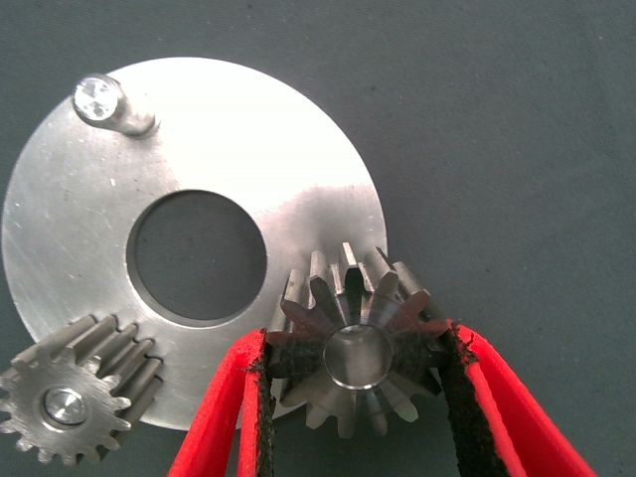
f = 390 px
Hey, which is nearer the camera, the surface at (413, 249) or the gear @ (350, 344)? The gear @ (350, 344) is the nearer one.
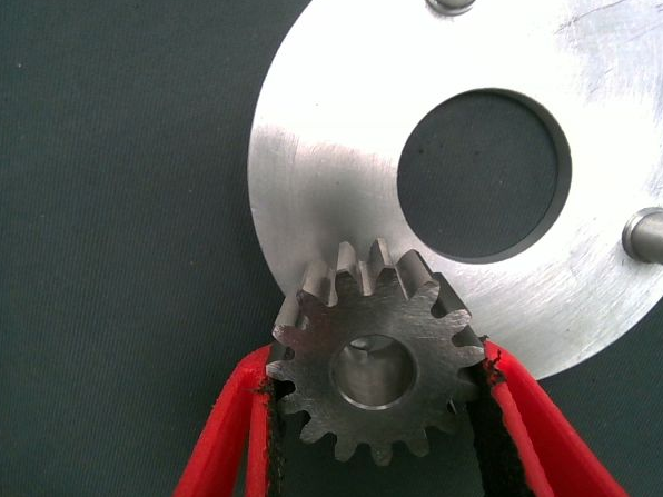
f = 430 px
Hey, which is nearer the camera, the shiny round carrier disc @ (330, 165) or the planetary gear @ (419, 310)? The planetary gear is the nearer one.
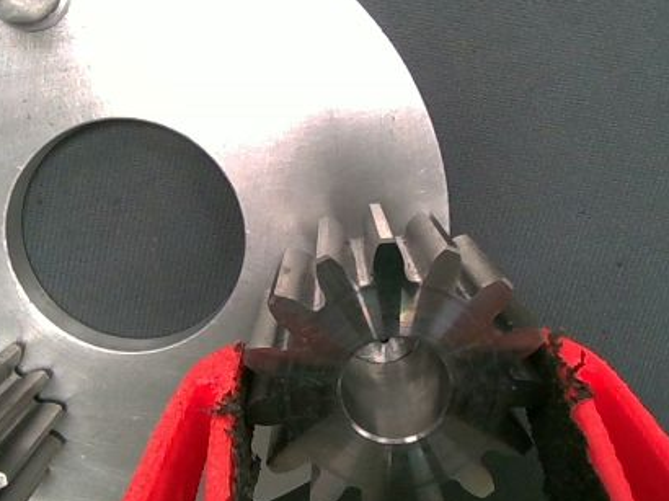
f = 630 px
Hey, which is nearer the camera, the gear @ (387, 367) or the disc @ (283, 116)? The gear is the nearer one.
